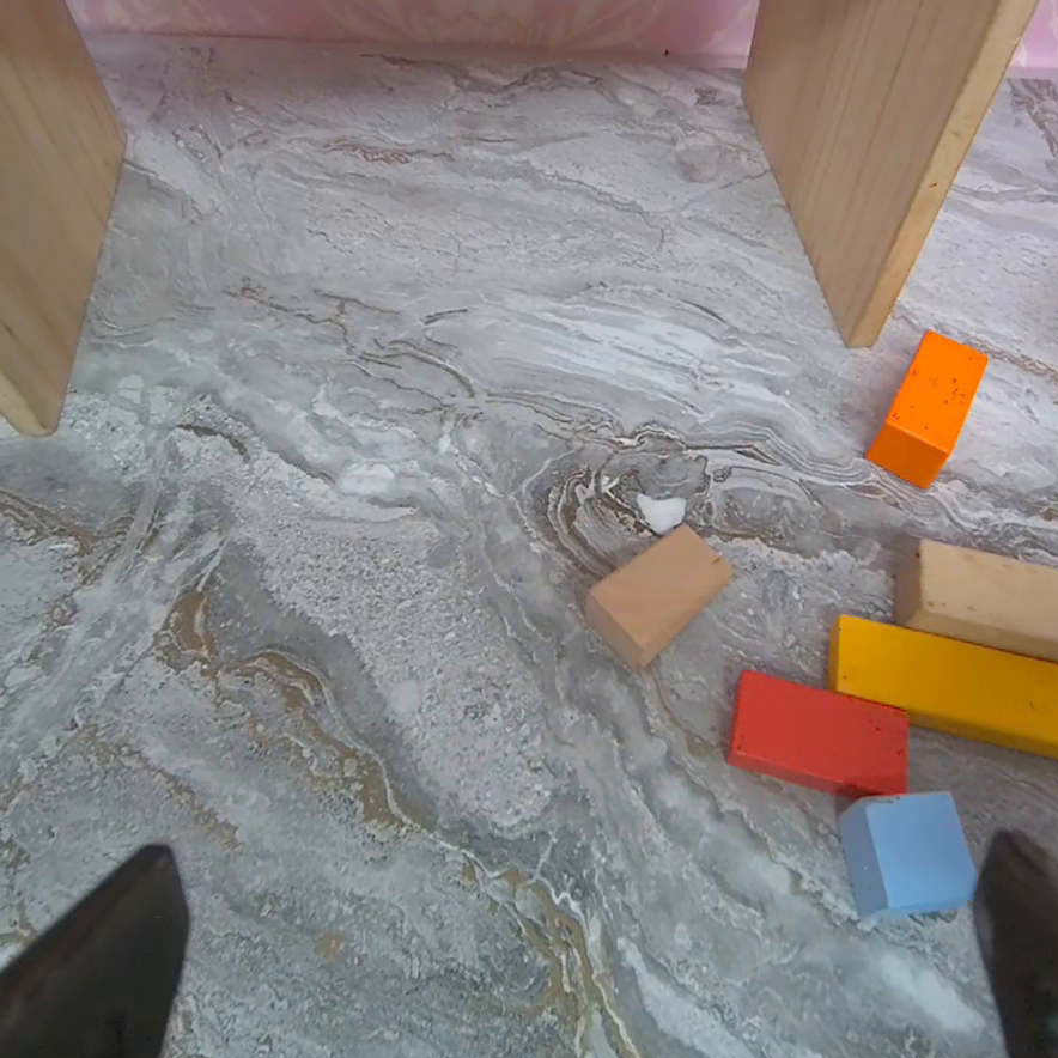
Okay, and how long is the red block near (x=813, y=737)? Round it.
6cm
Q: distance between the blue cube near (x=900, y=832) and the red block near (x=813, y=737)? Round it.
4cm
Camera distance of the blue cube near (x=900, y=832)? Round it.
26cm
